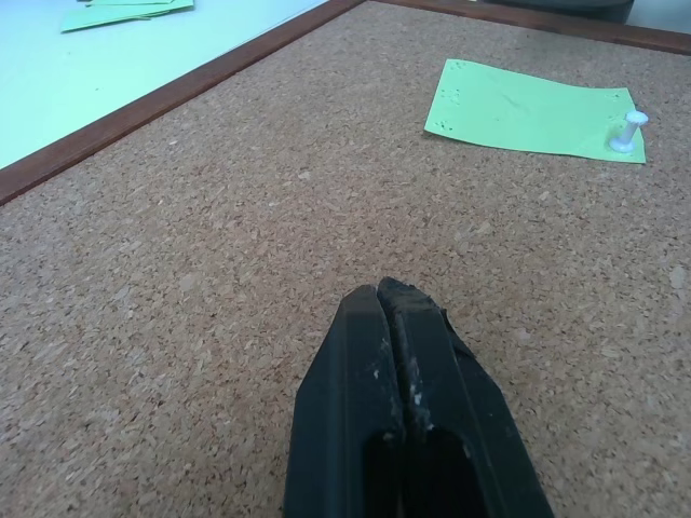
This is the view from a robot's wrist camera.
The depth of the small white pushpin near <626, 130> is 137 mm.
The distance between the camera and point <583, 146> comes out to 145 mm.
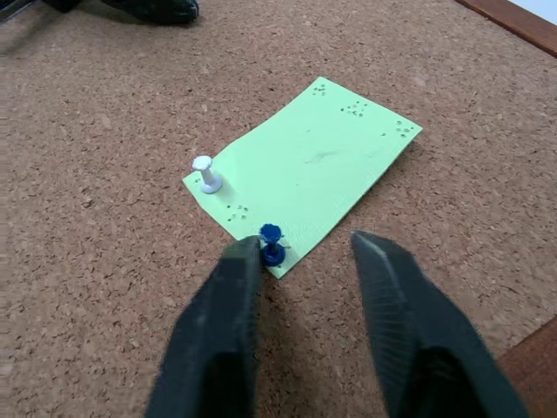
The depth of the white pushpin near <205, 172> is 113 mm.
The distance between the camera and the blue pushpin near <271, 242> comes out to 98 mm.
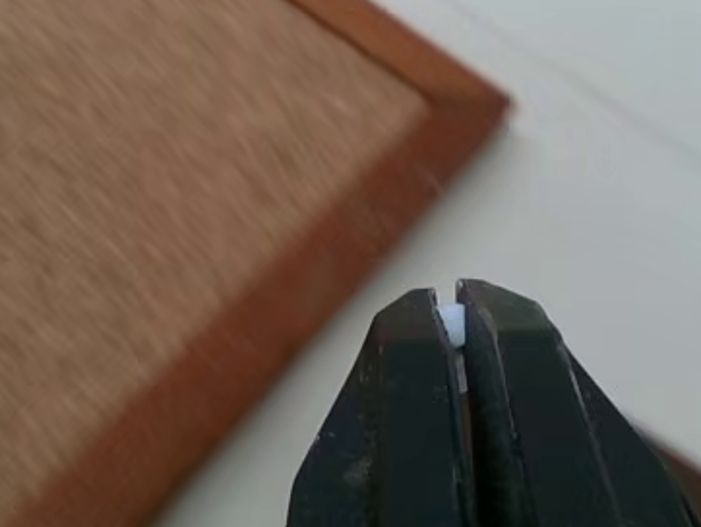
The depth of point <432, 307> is 87 mm.
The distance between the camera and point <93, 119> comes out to 178 mm.
